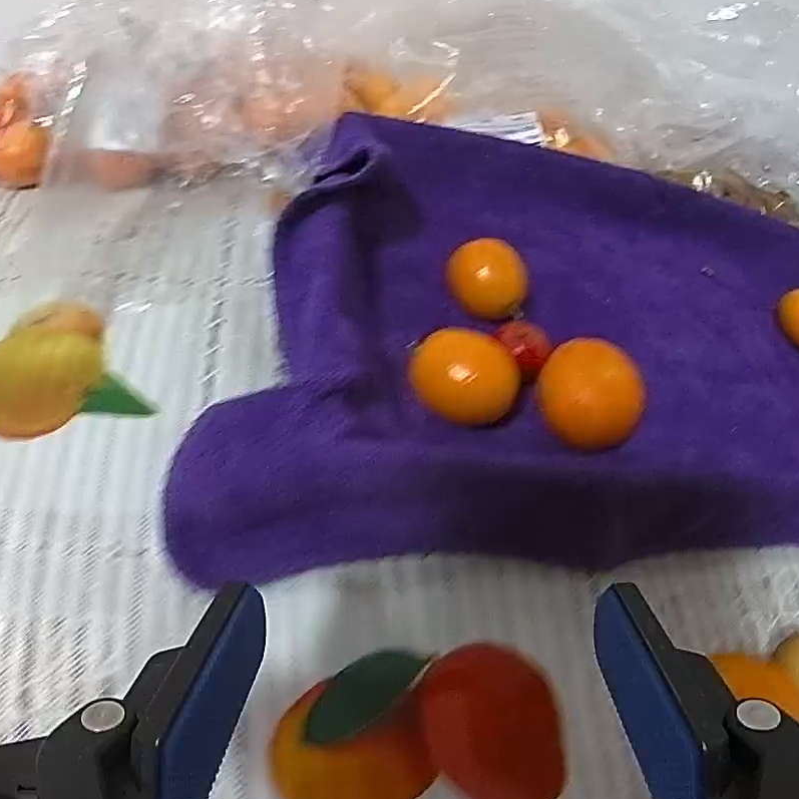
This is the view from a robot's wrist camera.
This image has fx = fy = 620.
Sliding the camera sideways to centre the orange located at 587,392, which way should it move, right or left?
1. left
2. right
2
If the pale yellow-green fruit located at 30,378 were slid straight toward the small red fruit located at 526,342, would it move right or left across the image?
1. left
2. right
2
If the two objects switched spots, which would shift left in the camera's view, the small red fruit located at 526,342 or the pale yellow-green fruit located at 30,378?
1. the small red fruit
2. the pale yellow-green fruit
1
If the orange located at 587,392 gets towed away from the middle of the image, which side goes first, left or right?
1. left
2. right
2
